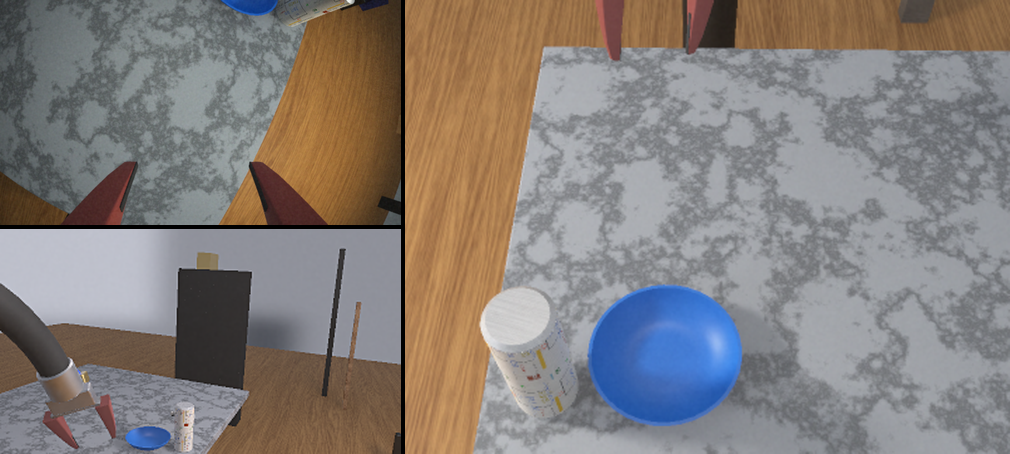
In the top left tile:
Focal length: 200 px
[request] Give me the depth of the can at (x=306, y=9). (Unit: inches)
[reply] 9.3 inches
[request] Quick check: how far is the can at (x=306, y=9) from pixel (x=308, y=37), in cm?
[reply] 109.7 centimetres
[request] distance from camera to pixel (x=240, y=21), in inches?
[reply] 10.7 inches
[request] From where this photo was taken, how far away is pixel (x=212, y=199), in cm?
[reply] 27.0 centimetres
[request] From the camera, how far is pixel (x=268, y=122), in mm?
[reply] 294 millimetres
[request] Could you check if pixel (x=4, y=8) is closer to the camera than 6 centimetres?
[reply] no
